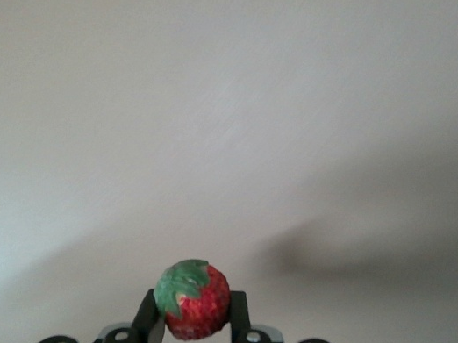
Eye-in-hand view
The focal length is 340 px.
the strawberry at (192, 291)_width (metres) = 0.031
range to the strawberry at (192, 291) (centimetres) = 13.8
